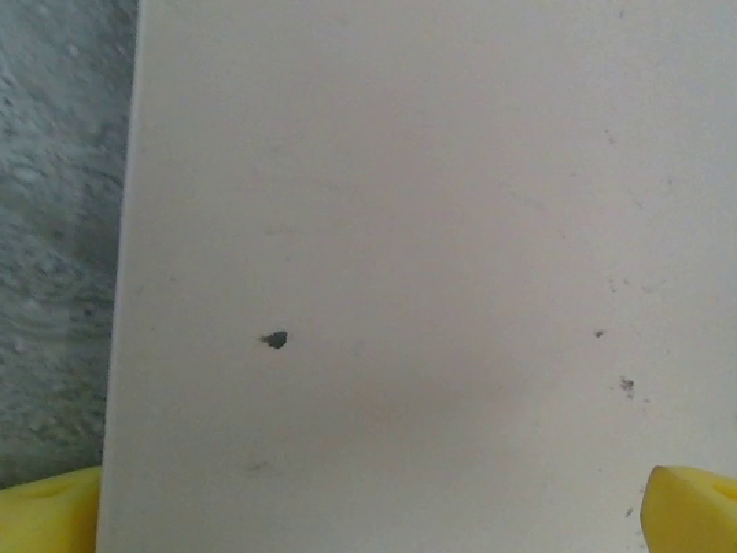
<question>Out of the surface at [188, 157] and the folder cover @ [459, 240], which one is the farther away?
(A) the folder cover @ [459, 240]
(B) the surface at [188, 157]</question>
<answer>(A)</answer>
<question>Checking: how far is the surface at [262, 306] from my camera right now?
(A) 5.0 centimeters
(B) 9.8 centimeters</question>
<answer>(B)</answer>
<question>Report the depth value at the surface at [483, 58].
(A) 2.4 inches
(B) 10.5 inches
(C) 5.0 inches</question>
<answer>(C)</answer>
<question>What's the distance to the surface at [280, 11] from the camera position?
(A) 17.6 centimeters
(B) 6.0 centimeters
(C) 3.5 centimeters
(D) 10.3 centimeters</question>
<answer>(D)</answer>
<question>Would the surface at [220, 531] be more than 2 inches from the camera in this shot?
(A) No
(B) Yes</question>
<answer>(B)</answer>
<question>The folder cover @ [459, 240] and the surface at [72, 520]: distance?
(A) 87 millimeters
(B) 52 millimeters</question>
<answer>(A)</answer>
